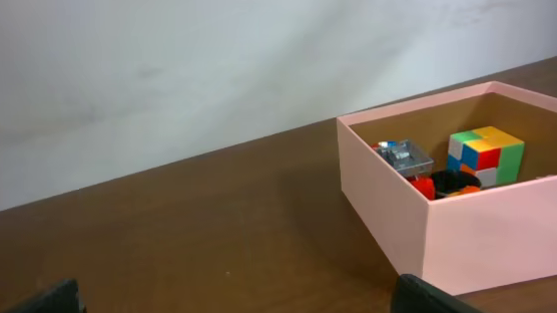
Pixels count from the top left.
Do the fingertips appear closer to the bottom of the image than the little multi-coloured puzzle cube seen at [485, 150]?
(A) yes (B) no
(A)
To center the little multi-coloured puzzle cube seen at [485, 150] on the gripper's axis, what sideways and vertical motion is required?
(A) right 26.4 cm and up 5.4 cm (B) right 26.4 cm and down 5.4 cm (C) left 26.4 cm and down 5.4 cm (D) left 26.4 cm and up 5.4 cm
(B)
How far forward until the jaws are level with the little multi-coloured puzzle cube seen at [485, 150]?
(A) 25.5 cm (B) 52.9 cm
(A)
